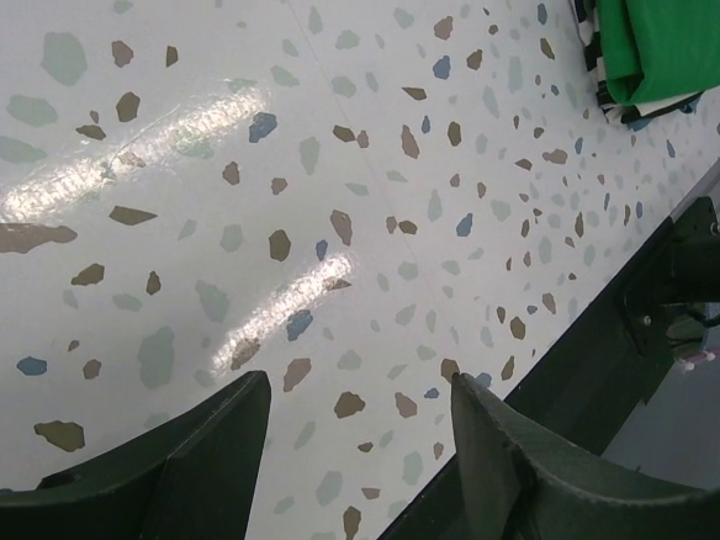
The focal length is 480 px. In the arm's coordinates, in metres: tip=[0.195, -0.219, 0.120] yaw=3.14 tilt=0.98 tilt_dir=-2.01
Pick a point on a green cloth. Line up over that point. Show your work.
Green cloth: at (666, 48)
Spot straight below the gripper: (248, 350)
Offset right in the picture ≈ 0.288 m
Offset up in the picture ≈ 0.210 m
Picture right, in the arm's axes = (cos(yaw), sin(yaw)) = (cos(3.14), sin(3.14)) = (-1.000, 0.002)
Picture up, in the arm's axes = (-sin(yaw), cos(yaw)) = (-0.002, -1.000)
Move = offset right × picture right + offset up × picture up = 0.288 × (-1.000, 0.002) + 0.210 × (-0.002, -1.000) = (-0.288, -0.209) m
Target = tip + move = (0.195, -0.219) + (-0.288, -0.209) = (-0.093, -0.428) m
Distance to move = √((-0.288)² + (-0.209)²) = 0.356 m
Already lined up (within 0.02 m)? 0.356 ≥ 0.02, so no
